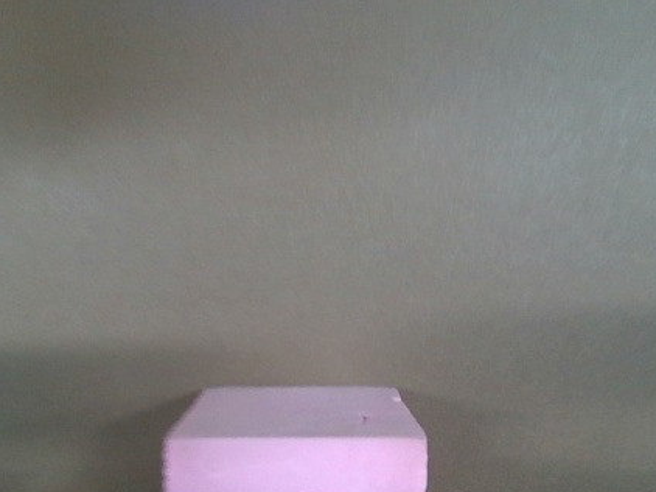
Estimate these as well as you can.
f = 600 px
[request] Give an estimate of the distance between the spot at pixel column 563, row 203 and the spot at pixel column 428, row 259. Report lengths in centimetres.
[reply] The distance is about 4.7 cm.
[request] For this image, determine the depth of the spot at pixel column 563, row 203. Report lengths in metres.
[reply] The depth is 0.199 m.
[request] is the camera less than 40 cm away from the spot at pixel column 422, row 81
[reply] Yes.
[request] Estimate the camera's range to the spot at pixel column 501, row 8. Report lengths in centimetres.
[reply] I'd estimate 20.0 cm.
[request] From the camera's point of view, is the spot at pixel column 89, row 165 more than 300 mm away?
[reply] No.
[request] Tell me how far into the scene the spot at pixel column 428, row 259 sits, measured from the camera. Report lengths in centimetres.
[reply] It's 19.7 cm away.
